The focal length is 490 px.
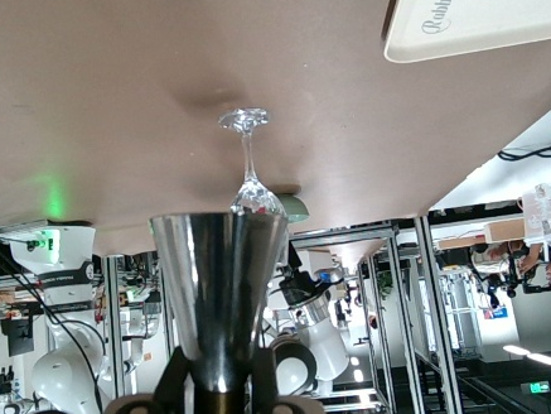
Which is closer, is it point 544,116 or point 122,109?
point 122,109

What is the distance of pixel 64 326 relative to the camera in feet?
3.57

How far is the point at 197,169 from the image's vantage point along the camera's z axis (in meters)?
0.85

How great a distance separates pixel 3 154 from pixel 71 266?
1.763 ft

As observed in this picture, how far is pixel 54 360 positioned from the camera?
3.402 feet

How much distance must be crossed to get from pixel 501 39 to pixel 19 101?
1.640 feet

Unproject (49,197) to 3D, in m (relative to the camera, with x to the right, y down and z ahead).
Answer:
(-0.426, -0.018, 0.899)

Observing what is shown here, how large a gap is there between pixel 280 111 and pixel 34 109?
29.2 cm

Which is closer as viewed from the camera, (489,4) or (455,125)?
(489,4)

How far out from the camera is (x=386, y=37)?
478 mm

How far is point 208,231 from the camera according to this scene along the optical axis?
0.12 metres

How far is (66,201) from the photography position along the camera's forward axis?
3.072ft

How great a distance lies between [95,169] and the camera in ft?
2.52

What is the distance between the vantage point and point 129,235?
4.739 ft

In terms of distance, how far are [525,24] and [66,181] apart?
2.277 feet

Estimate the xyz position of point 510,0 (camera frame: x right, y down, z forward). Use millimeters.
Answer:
(207, -182, 440)

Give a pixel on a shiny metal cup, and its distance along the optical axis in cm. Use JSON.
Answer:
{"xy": [218, 287], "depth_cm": 12.5}
